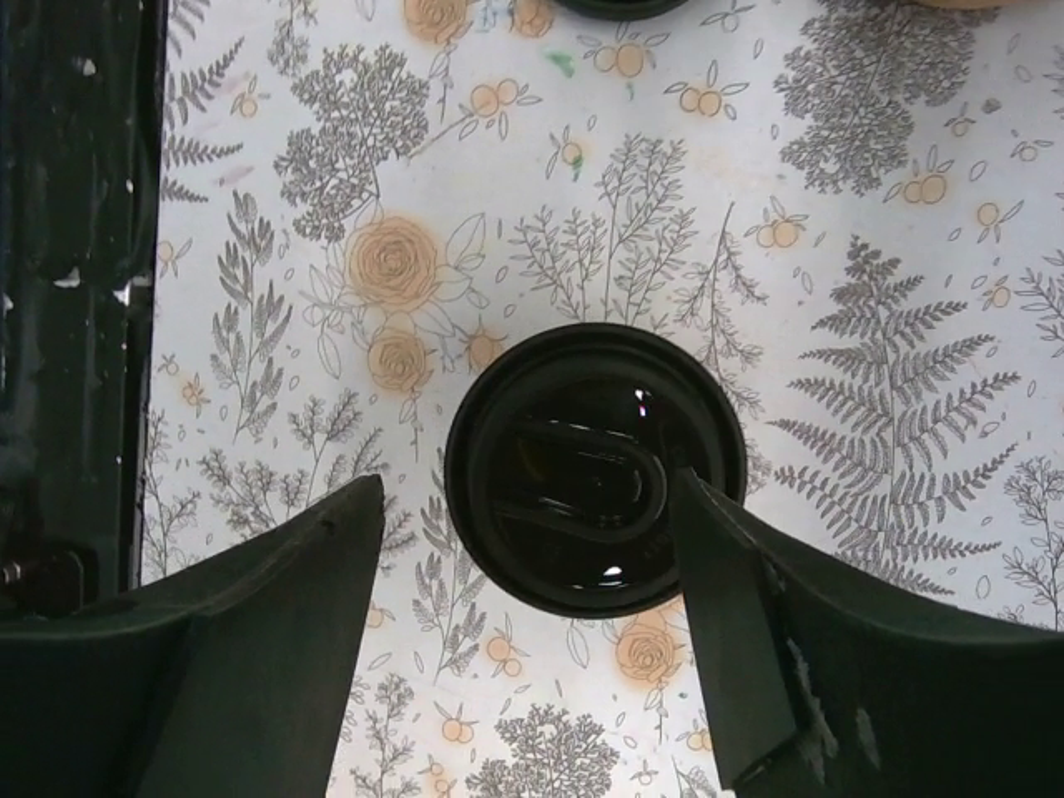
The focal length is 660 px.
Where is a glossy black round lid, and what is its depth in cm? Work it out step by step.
Pixel: (571, 436)
Endpoints: (505, 589), (674, 346)
Apparent span = sqrt((674 - 505)^2 + (589 - 346)^2) = 296 px
Real span: about 8.5 cm
Depth = focal length * real span / apparent span = 660 * 8.5 / 296 = 19.0 cm
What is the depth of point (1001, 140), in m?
0.255
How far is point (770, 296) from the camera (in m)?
0.270
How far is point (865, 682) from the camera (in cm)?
6.2
